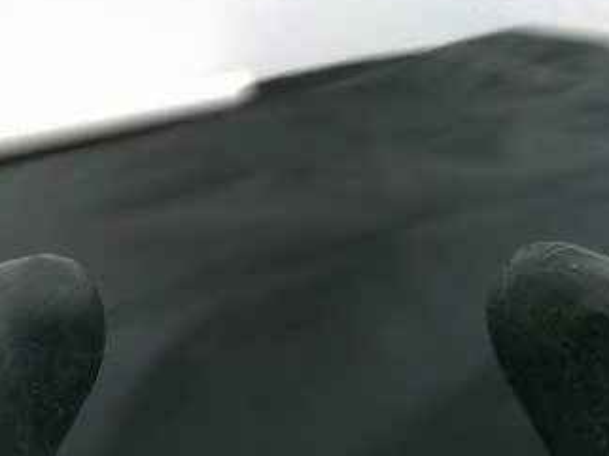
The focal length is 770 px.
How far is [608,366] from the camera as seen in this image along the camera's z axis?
0.256 feet

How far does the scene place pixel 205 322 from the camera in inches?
12.96

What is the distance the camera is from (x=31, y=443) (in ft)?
0.240

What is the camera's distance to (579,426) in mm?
83

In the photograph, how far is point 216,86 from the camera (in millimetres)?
602

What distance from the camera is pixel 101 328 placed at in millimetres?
97

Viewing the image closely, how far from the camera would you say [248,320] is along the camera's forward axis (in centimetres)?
33.0

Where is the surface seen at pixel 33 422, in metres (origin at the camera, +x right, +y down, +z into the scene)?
(-0.027, 0.019, 0.074)

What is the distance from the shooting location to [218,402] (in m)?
0.280

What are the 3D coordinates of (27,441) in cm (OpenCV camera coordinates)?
(-2.7, 2.1, 7.2)

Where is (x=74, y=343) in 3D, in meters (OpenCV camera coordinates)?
(-0.026, 0.013, 0.086)

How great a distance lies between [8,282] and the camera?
0.080 metres

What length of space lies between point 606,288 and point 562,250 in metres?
0.015
